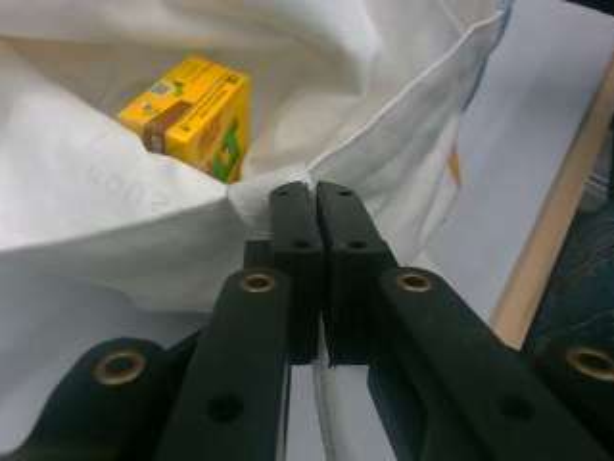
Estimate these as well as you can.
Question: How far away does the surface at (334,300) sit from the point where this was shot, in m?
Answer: 0.088 m

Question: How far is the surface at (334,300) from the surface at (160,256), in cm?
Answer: 8.4 cm

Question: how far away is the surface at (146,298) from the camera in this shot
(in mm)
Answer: 174 mm

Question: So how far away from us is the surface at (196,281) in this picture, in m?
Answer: 0.168 m

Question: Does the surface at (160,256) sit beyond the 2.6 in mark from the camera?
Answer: yep

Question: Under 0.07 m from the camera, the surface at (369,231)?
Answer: nope

